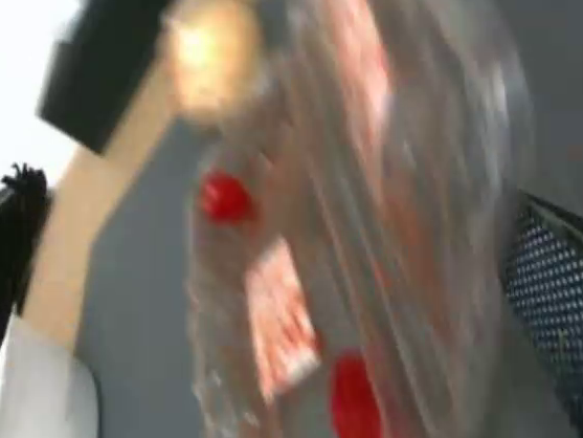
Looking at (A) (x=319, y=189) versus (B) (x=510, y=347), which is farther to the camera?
(A) (x=319, y=189)

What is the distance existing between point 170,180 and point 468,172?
0.277 metres

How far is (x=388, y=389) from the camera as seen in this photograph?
206mm

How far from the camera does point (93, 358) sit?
0.443 m

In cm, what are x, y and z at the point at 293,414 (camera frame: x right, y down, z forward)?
(0.0, 6.8, 24.2)

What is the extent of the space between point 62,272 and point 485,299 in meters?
0.542

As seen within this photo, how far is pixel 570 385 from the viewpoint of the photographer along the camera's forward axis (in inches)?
3.93

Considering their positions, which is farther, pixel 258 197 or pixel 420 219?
pixel 258 197

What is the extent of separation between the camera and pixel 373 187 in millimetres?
243

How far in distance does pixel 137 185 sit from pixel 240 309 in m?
0.233

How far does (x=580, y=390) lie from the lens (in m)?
0.097

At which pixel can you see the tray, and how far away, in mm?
(341,228), 252 mm

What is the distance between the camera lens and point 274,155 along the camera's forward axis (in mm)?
311

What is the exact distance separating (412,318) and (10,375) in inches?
11.27

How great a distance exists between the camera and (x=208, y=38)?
1.154ft

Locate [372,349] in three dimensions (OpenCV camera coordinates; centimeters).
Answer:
(3.2, 4.0, 21.7)

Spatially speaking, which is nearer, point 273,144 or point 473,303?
point 473,303

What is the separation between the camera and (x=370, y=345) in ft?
0.717
